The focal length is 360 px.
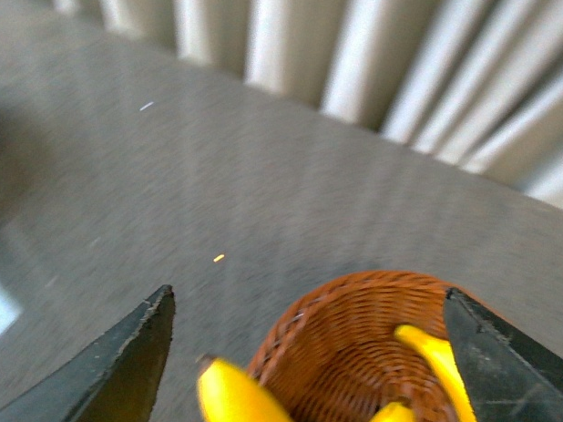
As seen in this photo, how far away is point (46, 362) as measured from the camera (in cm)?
26.6

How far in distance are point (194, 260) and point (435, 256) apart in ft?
0.773

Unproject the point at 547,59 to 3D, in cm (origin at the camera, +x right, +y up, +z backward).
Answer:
(28.6, 16.3, -39.1)

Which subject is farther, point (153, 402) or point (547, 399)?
point (153, 402)

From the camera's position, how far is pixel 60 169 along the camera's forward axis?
36.9cm

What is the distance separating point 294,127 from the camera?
0.454m

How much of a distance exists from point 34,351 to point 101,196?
0.490 ft

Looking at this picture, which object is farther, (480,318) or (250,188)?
(250,188)

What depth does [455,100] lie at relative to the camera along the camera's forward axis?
1.515 ft

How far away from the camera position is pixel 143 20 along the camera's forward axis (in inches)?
21.59

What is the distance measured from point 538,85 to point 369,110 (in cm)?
19.1

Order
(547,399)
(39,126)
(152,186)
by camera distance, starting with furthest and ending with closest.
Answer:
1. (39,126)
2. (152,186)
3. (547,399)

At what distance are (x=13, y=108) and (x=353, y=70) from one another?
427 millimetres

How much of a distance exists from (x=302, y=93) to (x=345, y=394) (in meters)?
0.375

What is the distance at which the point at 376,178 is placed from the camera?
1.383ft

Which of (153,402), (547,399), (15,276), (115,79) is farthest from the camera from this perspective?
(115,79)

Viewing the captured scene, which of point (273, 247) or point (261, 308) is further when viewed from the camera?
point (273, 247)

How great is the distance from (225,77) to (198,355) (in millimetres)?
360

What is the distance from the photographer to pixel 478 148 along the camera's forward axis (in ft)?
1.555

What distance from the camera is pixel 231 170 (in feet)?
1.305

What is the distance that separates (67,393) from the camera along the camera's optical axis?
0.061m

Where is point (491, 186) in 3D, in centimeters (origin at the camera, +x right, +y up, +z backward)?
(25.5, 3.0, -43.8)

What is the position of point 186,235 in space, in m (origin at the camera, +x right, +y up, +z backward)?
(-0.090, -0.023, -0.343)
